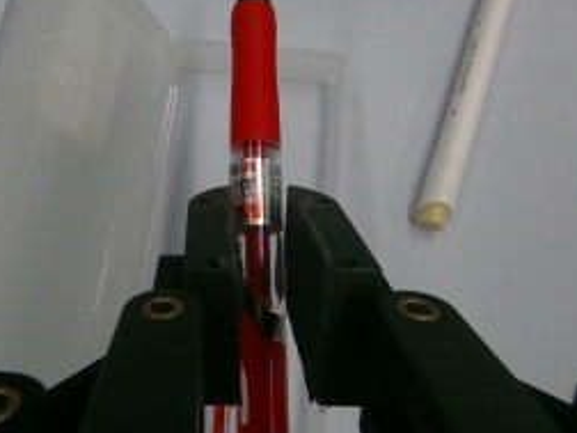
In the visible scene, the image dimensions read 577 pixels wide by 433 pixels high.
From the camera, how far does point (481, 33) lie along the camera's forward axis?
0.225 meters

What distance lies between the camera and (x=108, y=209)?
0.171m

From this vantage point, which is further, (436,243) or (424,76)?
(424,76)

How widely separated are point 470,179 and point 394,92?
4.8cm

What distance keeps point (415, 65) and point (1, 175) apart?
17.8 centimetres

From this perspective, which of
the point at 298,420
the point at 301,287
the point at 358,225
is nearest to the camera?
the point at 301,287

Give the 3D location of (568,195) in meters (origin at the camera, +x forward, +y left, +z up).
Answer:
(0.216, -0.111, 0.009)

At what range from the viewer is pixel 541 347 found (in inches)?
7.78

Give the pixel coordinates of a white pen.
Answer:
(468, 85)

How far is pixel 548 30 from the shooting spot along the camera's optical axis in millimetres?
239

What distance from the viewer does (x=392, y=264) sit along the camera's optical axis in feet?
0.657

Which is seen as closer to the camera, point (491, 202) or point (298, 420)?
point (298, 420)

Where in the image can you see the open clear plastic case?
(62,184)

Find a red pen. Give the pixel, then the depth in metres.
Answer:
(255, 67), 0.103 metres

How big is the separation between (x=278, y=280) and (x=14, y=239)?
0.078 metres

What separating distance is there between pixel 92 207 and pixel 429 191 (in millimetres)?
126

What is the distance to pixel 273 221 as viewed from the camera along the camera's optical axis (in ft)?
0.323

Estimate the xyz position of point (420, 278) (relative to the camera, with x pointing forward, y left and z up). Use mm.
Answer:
(200, -49, -23)

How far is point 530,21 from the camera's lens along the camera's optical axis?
240mm

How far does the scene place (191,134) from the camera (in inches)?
8.16
